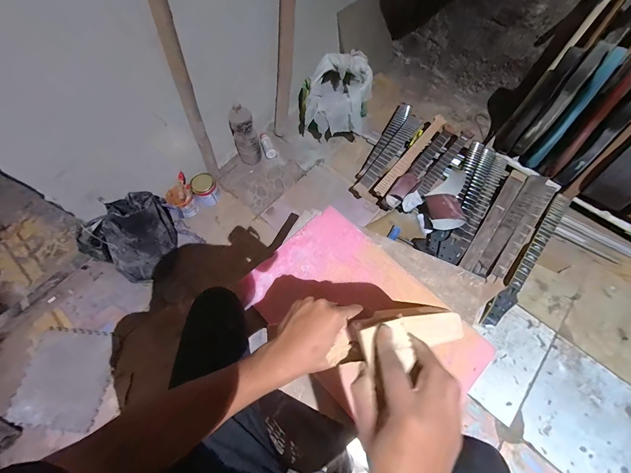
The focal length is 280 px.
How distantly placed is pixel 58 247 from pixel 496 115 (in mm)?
2171

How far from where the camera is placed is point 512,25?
128.9 cm

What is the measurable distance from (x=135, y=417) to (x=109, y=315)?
94.5 cm

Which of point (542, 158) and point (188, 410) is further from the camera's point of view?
point (542, 158)

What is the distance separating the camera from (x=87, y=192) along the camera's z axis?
97.0 centimetres

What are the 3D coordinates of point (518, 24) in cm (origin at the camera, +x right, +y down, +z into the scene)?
(91.4, -95.3, 127.1)

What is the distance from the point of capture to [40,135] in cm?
72.8

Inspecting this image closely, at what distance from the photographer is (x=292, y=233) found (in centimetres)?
79.0

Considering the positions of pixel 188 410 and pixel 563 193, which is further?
pixel 563 193

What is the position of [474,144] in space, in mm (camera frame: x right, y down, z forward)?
(787, -454, 1401)

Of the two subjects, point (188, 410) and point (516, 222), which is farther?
point (516, 222)

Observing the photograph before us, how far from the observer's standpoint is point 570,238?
1146mm

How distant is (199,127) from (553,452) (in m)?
1.619

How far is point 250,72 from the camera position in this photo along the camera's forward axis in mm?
1214

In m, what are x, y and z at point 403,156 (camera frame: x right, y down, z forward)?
(0.401, -0.363, 1.290)

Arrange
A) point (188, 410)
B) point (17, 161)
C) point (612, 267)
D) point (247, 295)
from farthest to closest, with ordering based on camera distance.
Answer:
point (612, 267) > point (17, 161) > point (247, 295) > point (188, 410)

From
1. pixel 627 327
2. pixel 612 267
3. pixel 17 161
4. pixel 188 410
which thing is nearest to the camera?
pixel 188 410

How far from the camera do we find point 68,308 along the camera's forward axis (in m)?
1.083

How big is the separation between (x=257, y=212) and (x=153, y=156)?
45.0 cm

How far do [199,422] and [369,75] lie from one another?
130.0cm

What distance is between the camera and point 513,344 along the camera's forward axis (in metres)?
1.024

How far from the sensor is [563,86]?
1024 millimetres

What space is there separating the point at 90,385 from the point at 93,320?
0.228 m
